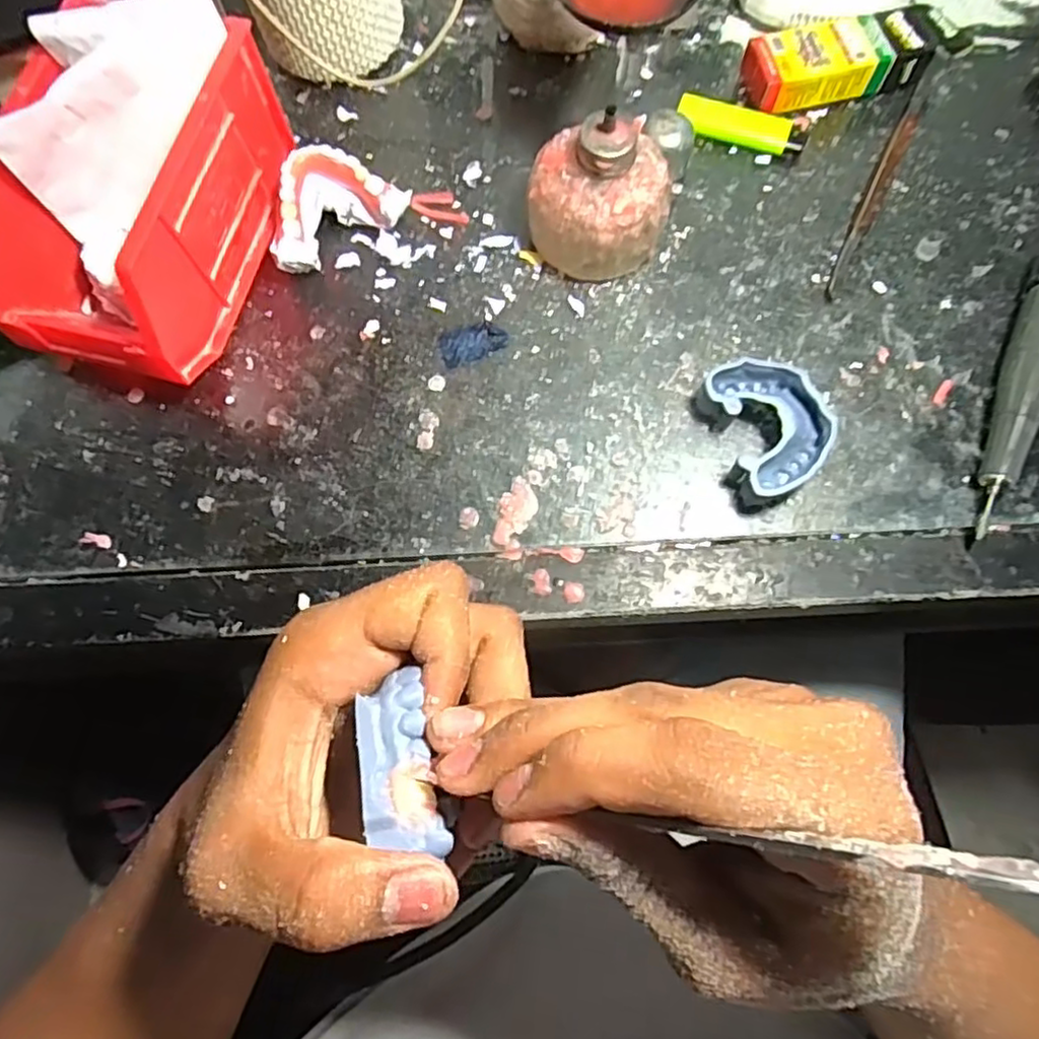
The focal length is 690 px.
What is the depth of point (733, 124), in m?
0.405
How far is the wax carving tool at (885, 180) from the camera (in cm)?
40.1
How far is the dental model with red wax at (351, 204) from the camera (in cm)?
39.5
